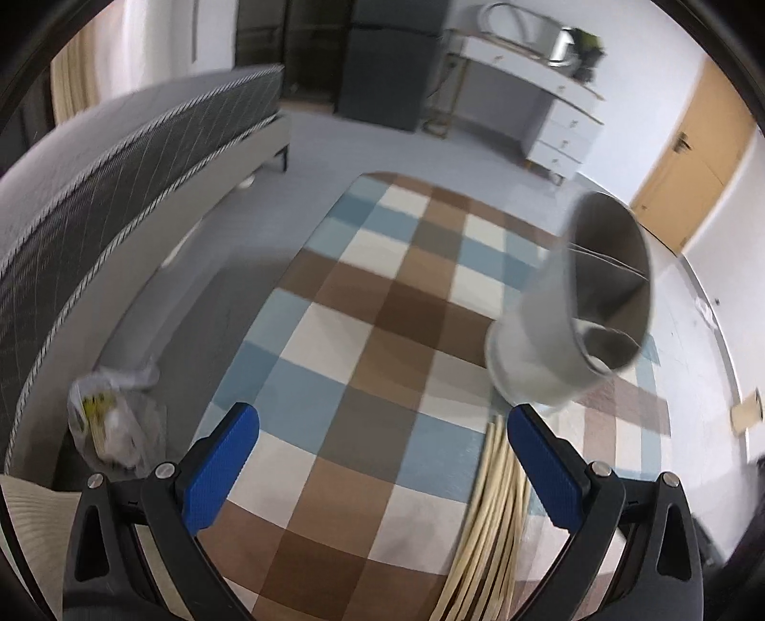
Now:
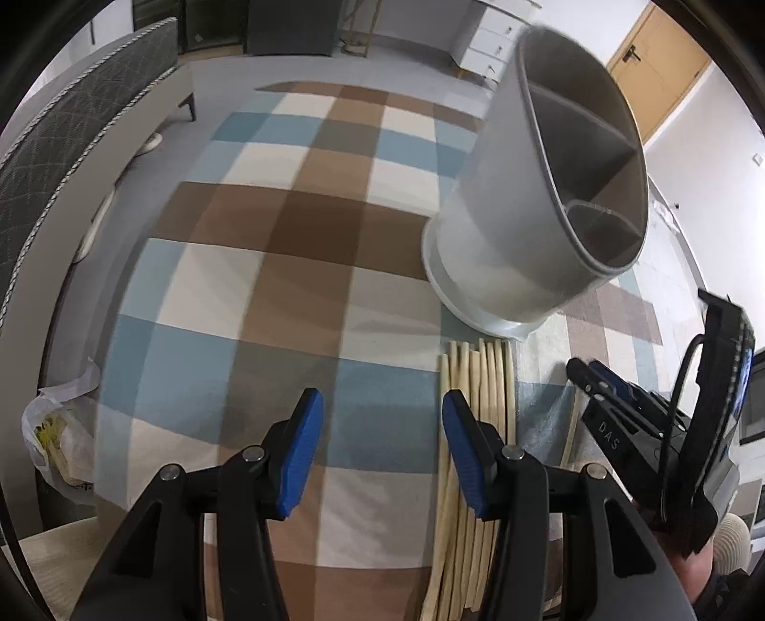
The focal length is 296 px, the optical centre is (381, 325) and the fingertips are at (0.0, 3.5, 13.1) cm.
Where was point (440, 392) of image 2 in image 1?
[485, 449]
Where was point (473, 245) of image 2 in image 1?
[521, 347]
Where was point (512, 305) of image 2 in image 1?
[543, 393]
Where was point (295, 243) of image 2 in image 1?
[394, 323]
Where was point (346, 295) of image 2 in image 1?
[428, 369]
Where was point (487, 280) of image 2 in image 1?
[528, 373]
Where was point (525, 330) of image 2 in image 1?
[550, 412]
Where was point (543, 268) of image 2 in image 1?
[566, 371]
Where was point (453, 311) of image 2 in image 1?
[501, 392]
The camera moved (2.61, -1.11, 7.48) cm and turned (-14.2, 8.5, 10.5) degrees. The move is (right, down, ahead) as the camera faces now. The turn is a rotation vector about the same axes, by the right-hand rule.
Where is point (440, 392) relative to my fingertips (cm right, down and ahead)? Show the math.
Match in image 1: (485, 449)
Lens distortion: too large to triangulate
Estimated depth: about 17.7 cm
Right of the camera: about 3.7 cm
Down from the camera: about 4.2 cm
From the fingertips = (right, down, depth) - fingertips = (3.7, 4.2, 17.7) - (0.0, 3.5, 13.1) = (3.7, 0.7, 4.6) cm
Between the fingers? no
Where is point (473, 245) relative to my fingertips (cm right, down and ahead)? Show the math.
Match in image 1: (521, 347)
Lens distortion: small
Corrected for the turn = (521, 347) rotated by (14.2, -8.5, -10.5) degrees = (468, 253)
Disparity in y = 253 - 245 = 8 px, too small to triangulate
Estimated depth: about 14.4 cm
Right of the camera: about 4.8 cm
Down from the camera: about -4.2 cm
From the fingertips = (right, down, depth) - fingertips = (4.8, -4.2, 14.4) - (0.0, 3.5, 13.1) = (4.8, -7.7, 1.3) cm
Between the fingers? no
